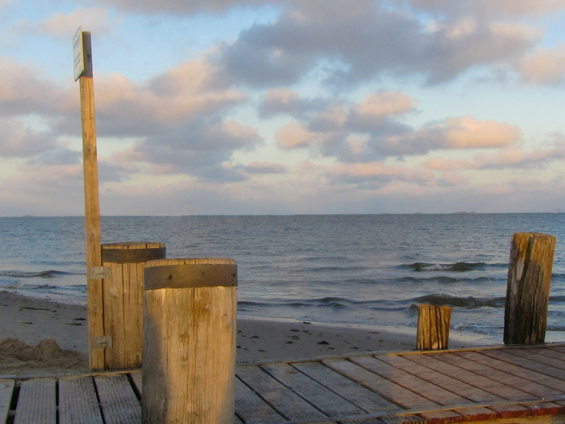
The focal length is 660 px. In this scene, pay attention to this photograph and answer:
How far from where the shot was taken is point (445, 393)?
4.51m

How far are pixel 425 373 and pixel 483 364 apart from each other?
61 centimetres

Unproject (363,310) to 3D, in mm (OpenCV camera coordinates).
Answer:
(2113, 2548, 16869)

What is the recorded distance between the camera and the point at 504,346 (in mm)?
6150

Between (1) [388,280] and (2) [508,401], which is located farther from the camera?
(1) [388,280]

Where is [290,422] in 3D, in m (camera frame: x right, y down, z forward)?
(0.06, 1.25, 3.95)

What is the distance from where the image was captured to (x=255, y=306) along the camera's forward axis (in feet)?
58.5

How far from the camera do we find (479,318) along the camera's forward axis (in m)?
15.3

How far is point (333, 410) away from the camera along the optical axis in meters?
4.17

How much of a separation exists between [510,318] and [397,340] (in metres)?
5.96

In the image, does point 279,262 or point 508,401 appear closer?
point 508,401

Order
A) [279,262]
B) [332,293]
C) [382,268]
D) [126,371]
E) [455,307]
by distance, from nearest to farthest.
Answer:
[126,371]
[455,307]
[332,293]
[382,268]
[279,262]

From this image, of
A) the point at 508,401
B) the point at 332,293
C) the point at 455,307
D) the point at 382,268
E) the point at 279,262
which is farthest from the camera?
the point at 279,262

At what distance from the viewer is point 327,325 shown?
46.7 feet

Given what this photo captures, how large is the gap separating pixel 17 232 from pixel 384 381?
82878 millimetres

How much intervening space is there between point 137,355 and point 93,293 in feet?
1.97

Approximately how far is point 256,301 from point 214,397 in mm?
15668

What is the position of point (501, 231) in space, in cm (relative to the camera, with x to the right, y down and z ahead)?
(2546, 231, 7464)

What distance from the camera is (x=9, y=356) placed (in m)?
8.37

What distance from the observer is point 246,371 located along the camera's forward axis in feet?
17.4

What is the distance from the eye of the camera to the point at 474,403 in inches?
166

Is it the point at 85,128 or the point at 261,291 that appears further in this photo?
the point at 261,291

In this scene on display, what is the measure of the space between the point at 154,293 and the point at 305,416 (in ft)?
4.51
